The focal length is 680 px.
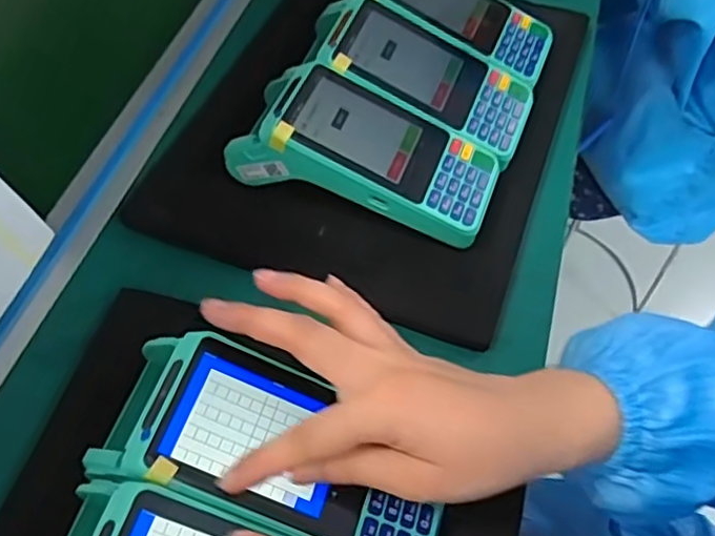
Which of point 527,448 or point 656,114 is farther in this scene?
point 656,114

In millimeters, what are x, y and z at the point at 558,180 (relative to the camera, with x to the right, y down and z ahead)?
(148, -64, 504)

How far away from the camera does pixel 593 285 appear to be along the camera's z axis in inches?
55.20

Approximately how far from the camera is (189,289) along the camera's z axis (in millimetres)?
422

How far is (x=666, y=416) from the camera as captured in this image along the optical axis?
313 mm

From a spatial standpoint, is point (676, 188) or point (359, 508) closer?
point (359, 508)

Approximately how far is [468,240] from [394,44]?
152 mm

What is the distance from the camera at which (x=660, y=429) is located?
31.2 cm

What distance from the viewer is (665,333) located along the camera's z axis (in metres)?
0.34

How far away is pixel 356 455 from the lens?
0.29 m

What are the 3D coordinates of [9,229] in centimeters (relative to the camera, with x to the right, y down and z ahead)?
(-21.2, -2.3, 41.4)

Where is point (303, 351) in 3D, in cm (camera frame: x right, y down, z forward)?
(-2.5, 3.8, 30.7)

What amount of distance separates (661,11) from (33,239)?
1.934 ft

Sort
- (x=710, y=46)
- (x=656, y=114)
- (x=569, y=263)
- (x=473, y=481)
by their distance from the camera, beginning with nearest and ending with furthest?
1. (x=473, y=481)
2. (x=710, y=46)
3. (x=656, y=114)
4. (x=569, y=263)

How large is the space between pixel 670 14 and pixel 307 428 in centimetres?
56.9

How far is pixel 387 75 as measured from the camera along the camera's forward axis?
0.46 meters

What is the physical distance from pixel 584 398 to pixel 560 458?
3.3 centimetres

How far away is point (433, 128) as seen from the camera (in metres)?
0.46

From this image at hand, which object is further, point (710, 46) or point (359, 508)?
point (710, 46)

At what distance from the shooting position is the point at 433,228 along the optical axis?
1.411 ft

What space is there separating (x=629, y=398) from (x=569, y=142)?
26.4 cm

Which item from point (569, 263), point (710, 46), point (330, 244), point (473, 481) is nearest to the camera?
point (473, 481)

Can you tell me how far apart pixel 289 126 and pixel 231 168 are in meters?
0.06
